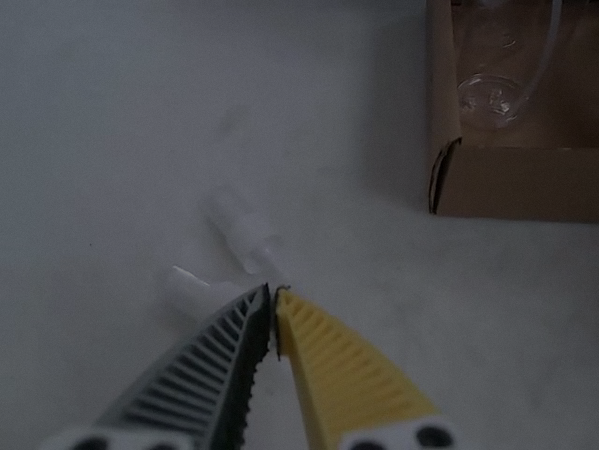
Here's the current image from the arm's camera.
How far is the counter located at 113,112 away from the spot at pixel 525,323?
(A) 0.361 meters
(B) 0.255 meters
(B) 0.255 meters
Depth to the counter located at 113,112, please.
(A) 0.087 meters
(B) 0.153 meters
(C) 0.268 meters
(C) 0.268 meters
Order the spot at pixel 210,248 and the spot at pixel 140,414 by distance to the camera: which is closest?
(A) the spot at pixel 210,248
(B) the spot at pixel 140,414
(B) the spot at pixel 140,414
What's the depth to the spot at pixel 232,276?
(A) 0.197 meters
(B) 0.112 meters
(A) 0.197 meters
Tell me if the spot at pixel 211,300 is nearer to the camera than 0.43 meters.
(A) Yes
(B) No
(A) Yes
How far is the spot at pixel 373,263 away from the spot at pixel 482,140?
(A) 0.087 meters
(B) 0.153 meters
(A) 0.087 meters
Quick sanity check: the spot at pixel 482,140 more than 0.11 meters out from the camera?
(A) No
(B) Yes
(B) Yes
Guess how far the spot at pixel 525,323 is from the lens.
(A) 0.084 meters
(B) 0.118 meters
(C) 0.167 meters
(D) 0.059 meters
(C) 0.167 meters
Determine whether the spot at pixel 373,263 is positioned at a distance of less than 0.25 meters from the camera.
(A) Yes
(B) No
(A) Yes
